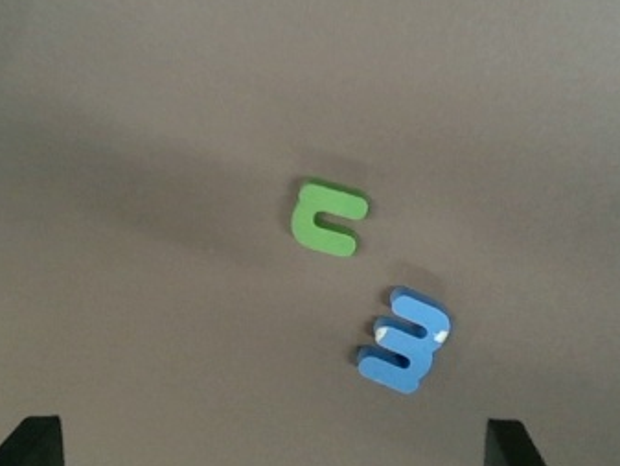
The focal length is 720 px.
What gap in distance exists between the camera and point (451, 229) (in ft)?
0.84

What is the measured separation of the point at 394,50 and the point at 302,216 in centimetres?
6.5

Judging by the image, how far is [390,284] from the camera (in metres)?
0.26

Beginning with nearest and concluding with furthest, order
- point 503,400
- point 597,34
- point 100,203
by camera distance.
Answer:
point 597,34 < point 100,203 < point 503,400

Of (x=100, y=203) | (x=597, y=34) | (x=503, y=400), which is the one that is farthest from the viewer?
(x=503, y=400)

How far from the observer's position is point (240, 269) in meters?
0.26

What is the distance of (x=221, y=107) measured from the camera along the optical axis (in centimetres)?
24.3

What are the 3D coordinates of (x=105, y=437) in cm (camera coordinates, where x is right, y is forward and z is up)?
(-8.2, 29.1, -8.2)

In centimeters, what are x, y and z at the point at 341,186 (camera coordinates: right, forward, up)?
(1.1, 25.1, 1.6)

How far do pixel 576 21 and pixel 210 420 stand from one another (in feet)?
0.66

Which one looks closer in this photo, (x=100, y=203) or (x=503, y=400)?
(x=100, y=203)

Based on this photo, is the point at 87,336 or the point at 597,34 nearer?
the point at 597,34

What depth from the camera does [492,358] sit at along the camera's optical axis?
0.27m

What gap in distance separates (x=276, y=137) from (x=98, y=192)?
0.07m

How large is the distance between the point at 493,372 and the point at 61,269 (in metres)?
0.17

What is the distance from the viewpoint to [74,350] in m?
0.28

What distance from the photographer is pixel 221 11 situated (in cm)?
23.1

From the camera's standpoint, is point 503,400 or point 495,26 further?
point 503,400

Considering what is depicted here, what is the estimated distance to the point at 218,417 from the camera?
286 millimetres

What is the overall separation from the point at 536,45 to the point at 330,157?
7.8 cm

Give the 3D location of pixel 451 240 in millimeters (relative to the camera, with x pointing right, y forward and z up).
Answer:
(51, 256, -2)

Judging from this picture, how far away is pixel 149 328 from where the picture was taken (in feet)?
0.90

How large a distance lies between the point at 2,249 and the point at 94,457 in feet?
0.31
